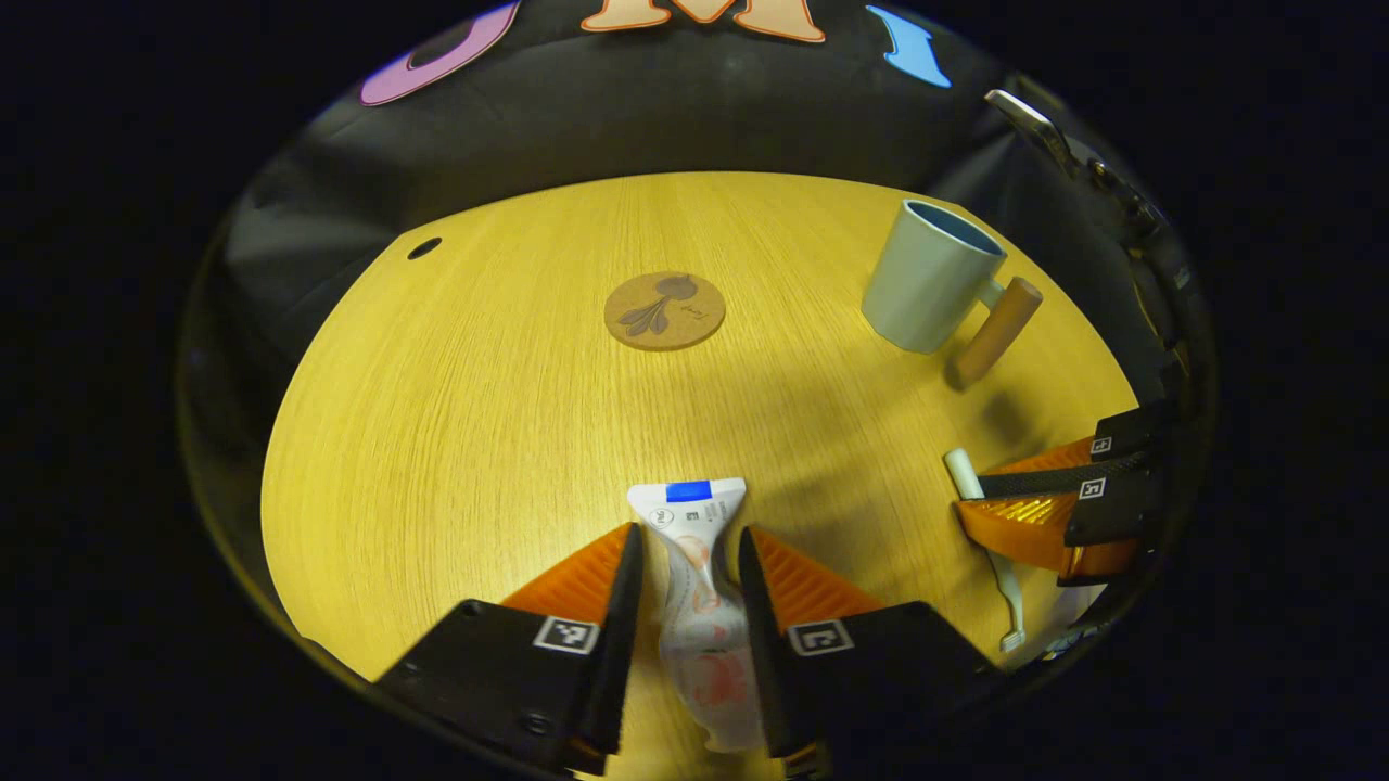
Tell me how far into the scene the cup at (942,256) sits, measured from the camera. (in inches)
about 5.9 inches
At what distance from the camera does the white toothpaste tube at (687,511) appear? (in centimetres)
about 14.4 centimetres
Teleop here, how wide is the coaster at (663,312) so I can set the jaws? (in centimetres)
about 8.6 centimetres
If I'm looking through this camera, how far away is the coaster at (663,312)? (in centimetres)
about 23.4 centimetres
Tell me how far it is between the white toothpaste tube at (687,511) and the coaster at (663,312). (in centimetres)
about 15.4 centimetres
